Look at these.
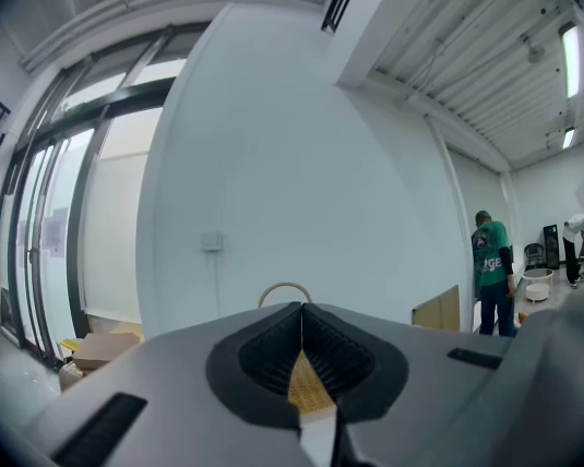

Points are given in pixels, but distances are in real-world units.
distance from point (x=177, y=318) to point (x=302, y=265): 618 mm
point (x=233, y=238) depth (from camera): 712 mm
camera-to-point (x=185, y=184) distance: 694 mm
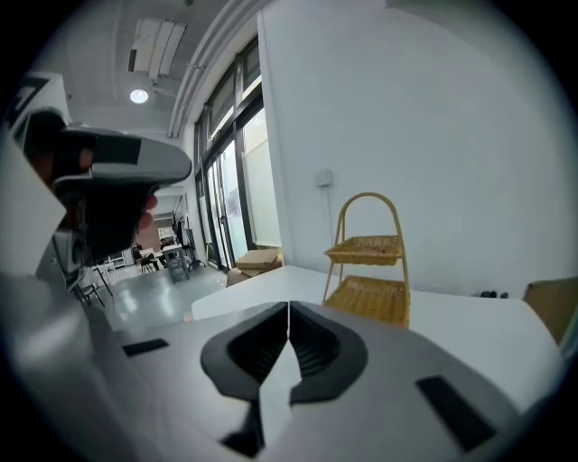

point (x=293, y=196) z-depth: 848 mm
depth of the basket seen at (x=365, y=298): 387 mm
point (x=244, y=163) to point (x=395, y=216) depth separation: 1437 mm
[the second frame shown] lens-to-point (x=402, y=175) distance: 446 mm
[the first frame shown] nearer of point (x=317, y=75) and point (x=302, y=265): Point (x=302, y=265)
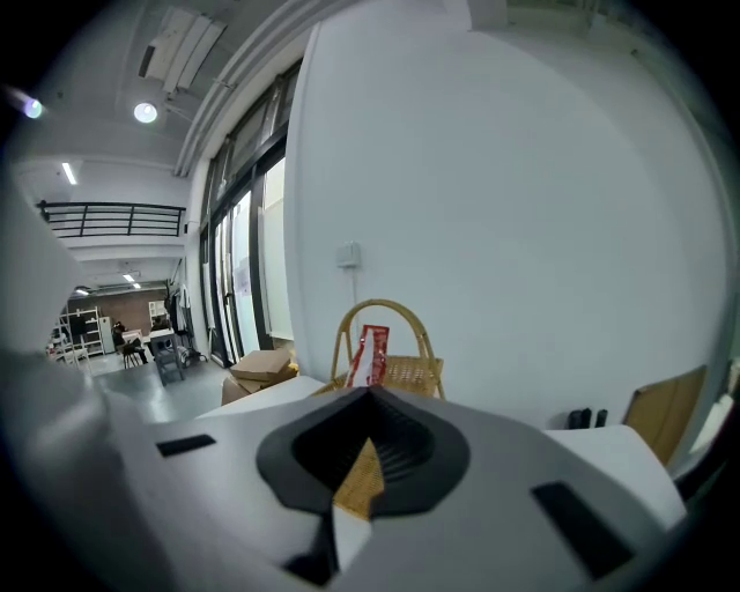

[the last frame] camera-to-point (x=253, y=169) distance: 1379 mm
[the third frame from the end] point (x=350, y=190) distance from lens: 856 mm
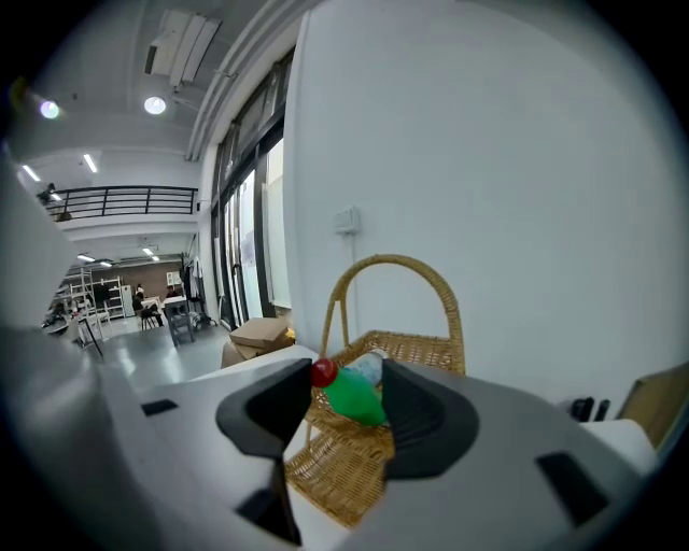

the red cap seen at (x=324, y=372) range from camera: 89 mm
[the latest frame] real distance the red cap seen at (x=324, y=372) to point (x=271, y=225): 1690 mm
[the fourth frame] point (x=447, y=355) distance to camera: 195 mm
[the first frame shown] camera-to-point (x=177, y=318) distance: 617 mm
